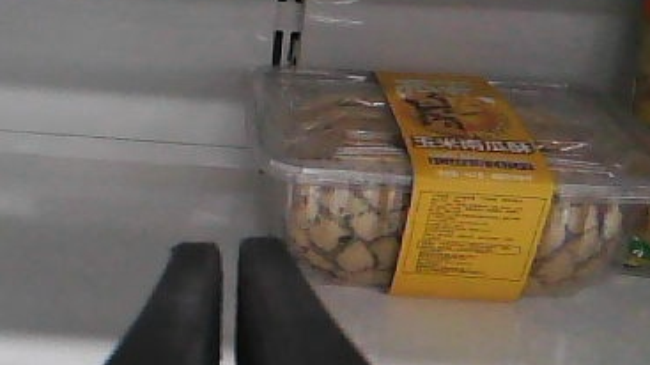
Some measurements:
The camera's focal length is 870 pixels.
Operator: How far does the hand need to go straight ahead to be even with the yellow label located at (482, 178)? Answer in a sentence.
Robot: Along the tool axis, the yellow label located at (482, 178) sits beyond the tool tip by 30.4 centimeters.
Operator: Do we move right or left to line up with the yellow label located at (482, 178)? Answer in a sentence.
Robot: The side of the gripper that the yellow label located at (482, 178) is on is the right.
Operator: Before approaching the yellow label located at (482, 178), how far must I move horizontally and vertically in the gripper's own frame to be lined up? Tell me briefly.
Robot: Move 13.7 centimeters right and 13.7 centimeters down.
